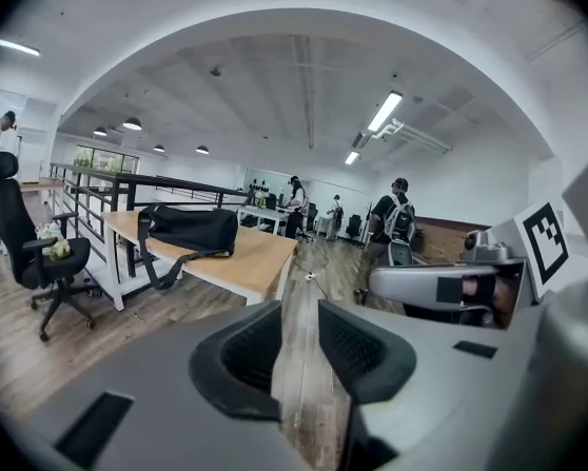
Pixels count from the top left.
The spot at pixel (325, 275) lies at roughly 8.5 ft from the camera.
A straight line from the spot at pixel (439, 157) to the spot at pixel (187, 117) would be 25.3 ft long.
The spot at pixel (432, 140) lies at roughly 6.4 ft from the camera.
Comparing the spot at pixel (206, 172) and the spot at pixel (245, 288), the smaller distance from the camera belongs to the spot at pixel (245, 288).
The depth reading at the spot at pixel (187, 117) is 14.2 ft.
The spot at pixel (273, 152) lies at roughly 19.1 ft from the camera.
